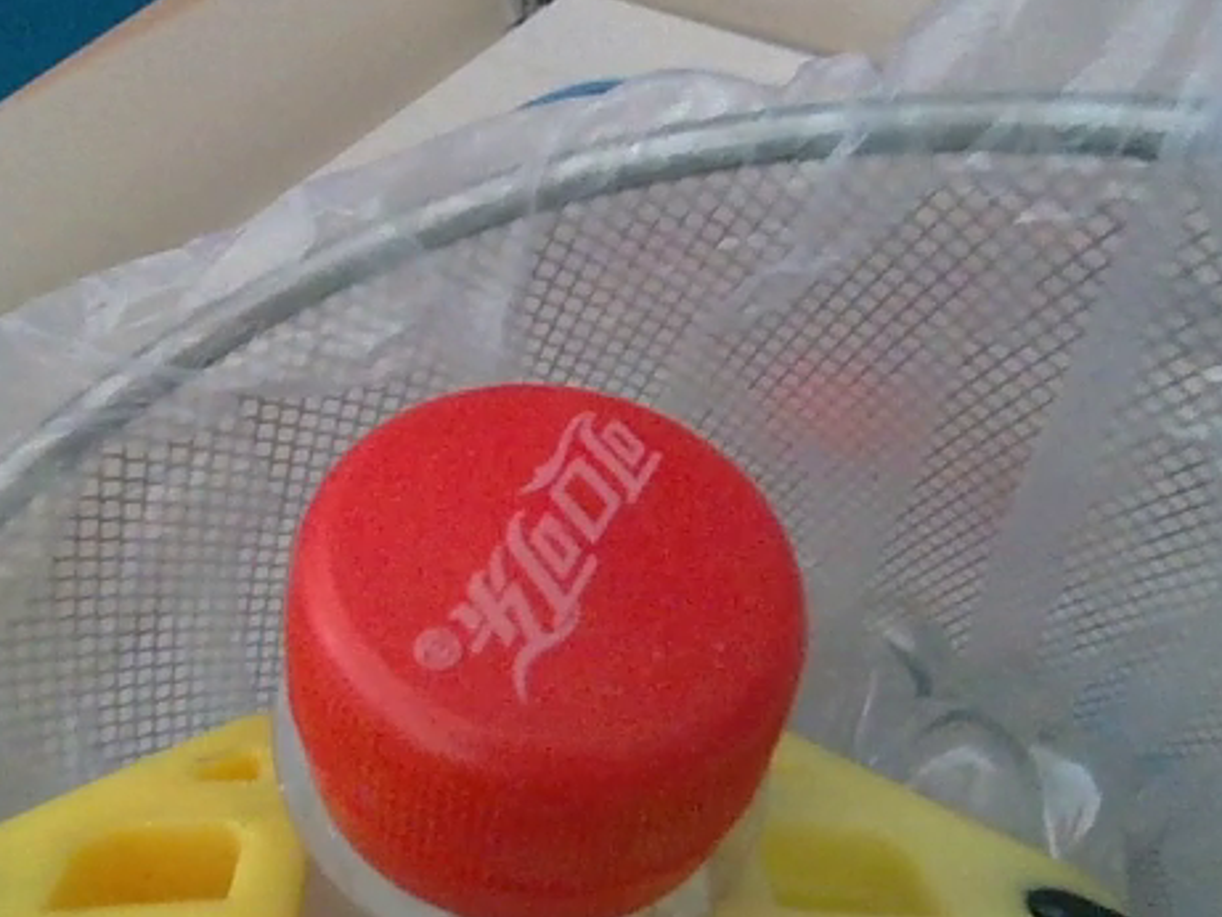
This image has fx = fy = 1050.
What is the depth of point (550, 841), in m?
0.052
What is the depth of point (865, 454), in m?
0.169
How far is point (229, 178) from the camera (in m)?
0.757
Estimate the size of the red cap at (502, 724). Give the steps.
Actual span ≈ 3.2 cm
Edges: (432, 901), (631, 404)
Span in the image = √((631 − 432)² + (901 − 404)²) = 535 px
